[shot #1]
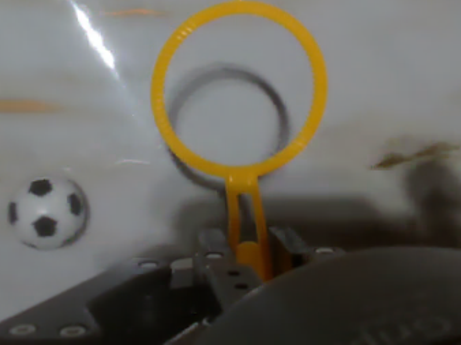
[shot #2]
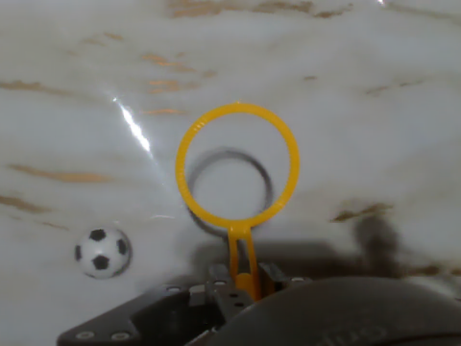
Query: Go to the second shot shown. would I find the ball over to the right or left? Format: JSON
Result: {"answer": "left"}
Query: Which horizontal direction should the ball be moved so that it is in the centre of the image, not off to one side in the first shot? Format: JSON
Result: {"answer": "right"}
